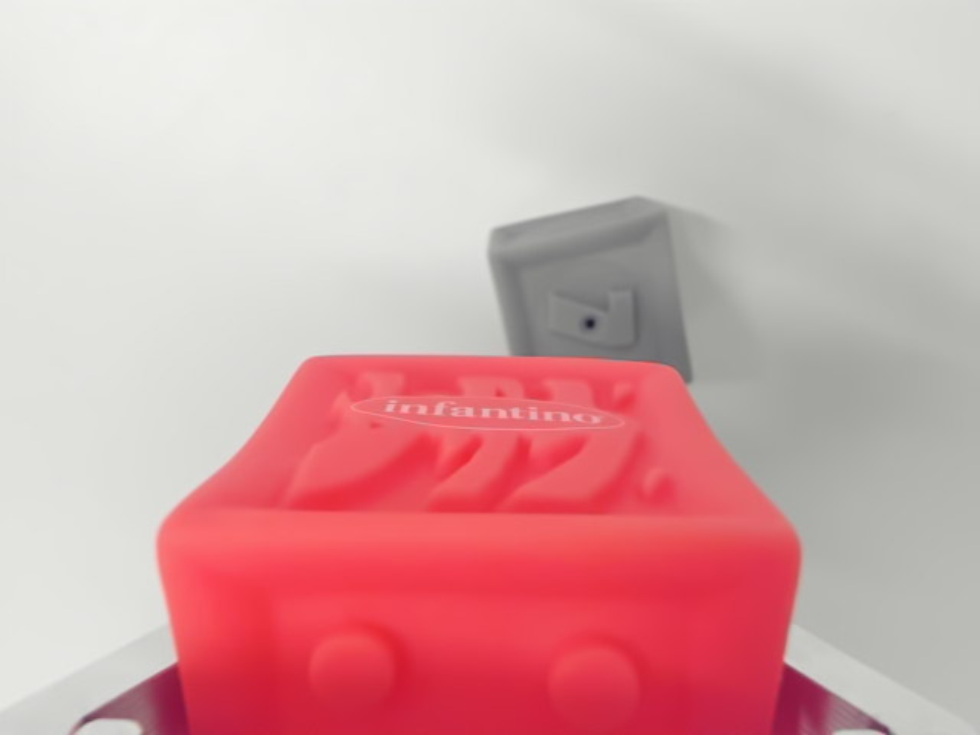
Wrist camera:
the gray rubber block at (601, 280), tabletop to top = 5.2 cm
